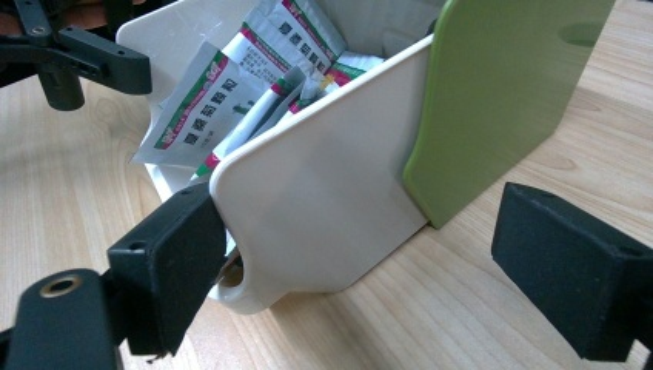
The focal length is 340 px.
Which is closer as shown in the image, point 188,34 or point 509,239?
point 509,239

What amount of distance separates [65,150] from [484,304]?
1.172ft

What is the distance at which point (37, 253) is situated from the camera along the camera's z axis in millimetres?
224

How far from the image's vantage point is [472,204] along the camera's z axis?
7.82 inches

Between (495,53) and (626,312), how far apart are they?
9.3 centimetres

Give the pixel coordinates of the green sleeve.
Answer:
[499,85]

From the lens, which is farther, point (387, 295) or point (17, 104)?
point (17, 104)

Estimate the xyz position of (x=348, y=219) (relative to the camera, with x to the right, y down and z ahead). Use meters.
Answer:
(0.009, 0.013, 0.125)

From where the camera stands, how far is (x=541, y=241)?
0.257 ft

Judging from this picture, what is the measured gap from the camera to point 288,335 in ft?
0.536

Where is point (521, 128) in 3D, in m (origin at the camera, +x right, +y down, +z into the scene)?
(0.106, -0.030, 0.181)

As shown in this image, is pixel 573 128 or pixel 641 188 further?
pixel 573 128

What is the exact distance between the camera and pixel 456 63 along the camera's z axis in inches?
4.32

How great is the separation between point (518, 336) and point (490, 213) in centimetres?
6.8

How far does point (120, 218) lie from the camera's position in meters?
0.235

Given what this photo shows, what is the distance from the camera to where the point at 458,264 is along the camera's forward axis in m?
0.174

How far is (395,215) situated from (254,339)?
9.2 centimetres

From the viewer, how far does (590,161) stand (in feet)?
0.677
